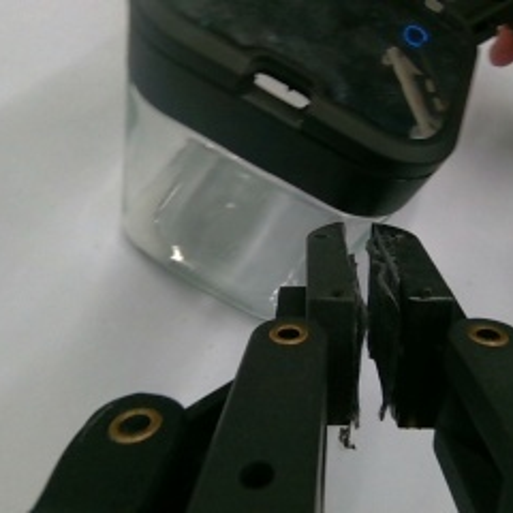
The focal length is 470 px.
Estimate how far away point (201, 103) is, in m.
0.091
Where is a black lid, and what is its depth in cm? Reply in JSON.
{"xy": [370, 56], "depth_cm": 9.7}
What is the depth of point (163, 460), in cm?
5.3
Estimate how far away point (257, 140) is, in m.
0.093
